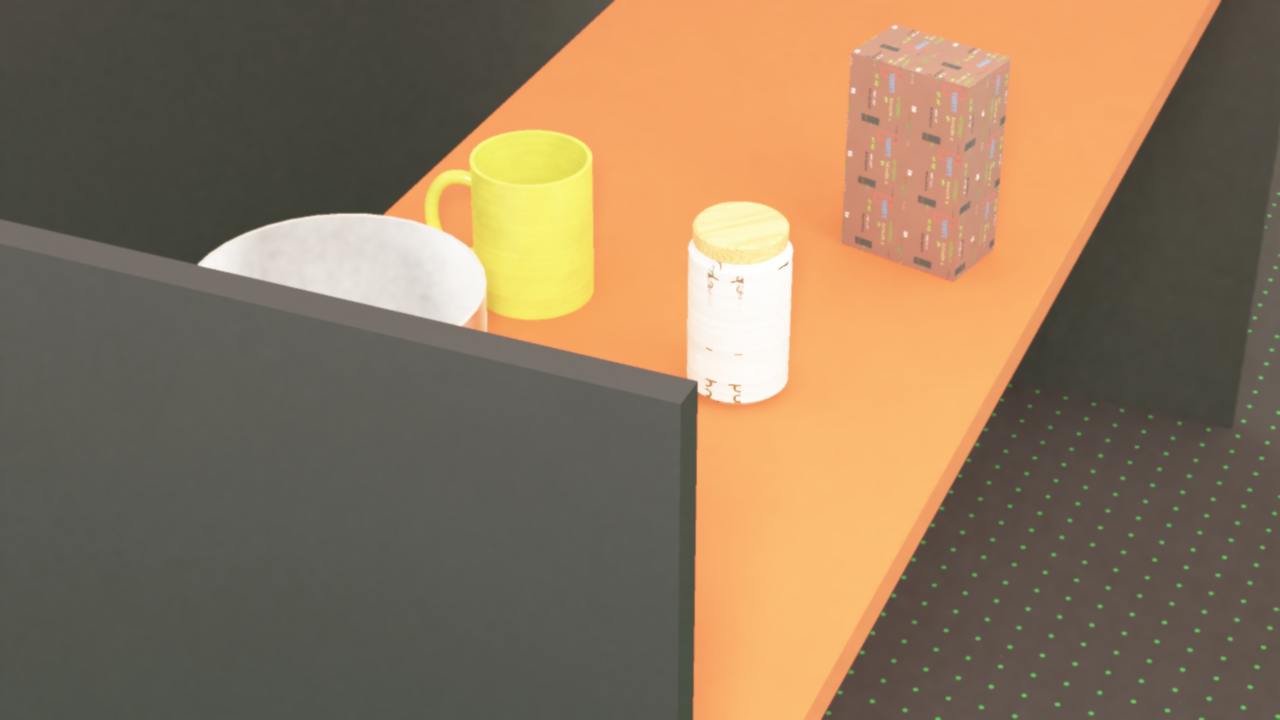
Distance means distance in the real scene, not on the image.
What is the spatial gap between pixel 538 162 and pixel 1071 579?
1.32 metres

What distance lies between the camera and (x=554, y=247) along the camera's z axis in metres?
1.74

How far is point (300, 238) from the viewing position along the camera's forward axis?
1664 millimetres

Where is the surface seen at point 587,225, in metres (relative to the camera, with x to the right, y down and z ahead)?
(-0.039, -0.099, 1.755)

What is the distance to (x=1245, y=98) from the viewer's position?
292.9 centimetres

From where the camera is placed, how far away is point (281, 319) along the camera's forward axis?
1.10 meters

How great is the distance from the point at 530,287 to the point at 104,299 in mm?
637

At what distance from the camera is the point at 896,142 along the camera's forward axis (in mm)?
1784

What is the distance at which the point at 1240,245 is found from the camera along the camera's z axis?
3030 millimetres

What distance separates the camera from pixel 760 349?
164.0 cm

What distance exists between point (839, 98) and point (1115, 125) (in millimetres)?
237

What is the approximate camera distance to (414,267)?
5.482 ft

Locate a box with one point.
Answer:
(924, 151)

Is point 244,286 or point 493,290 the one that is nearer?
point 244,286

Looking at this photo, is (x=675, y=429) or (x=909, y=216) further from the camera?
(x=909, y=216)

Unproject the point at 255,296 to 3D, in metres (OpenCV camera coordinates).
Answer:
(-0.178, -0.029, 1.107)

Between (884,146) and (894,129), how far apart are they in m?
0.02

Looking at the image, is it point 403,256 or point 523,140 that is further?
point 523,140

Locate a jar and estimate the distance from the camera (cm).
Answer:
(739, 302), 161.7 cm
